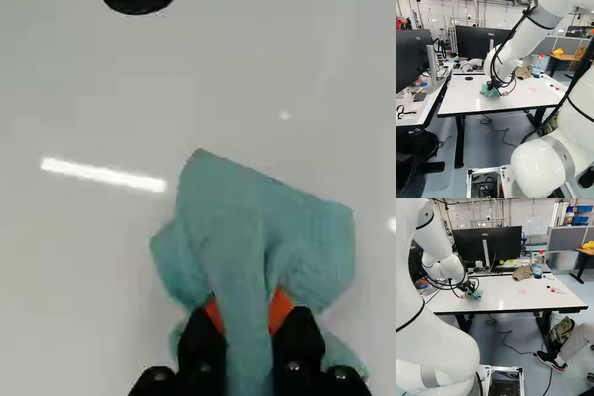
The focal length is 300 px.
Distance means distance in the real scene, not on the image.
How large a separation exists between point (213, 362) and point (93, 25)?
0.382m

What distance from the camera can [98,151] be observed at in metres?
0.305

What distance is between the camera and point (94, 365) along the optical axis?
21.1 cm

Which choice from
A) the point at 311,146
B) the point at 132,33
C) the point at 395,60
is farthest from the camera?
the point at 132,33

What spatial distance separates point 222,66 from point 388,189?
20.6cm

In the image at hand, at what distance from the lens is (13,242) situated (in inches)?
10.69

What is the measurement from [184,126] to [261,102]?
0.079m

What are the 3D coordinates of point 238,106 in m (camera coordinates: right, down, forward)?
(0.041, -0.089, 0.308)

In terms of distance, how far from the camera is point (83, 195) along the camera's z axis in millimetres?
282

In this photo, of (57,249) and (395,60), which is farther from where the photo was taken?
(395,60)

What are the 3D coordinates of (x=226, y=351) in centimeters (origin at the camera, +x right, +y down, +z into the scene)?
(1.1, 6.2, 11.0)

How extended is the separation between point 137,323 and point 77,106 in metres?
0.223

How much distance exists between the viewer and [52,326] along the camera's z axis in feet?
0.759

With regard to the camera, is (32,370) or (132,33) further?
(132,33)

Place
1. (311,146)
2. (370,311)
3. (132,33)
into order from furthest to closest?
(132,33), (311,146), (370,311)

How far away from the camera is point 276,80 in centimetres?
31.4

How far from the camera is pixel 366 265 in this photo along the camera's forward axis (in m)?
0.224

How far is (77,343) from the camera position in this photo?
22.1 cm

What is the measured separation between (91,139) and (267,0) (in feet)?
0.811

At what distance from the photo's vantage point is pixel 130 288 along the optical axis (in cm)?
23.1

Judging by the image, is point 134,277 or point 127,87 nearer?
point 134,277

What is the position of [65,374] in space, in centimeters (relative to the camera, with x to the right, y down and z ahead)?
(-9.6, 12.8, 21.3)

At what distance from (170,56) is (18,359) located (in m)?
0.309
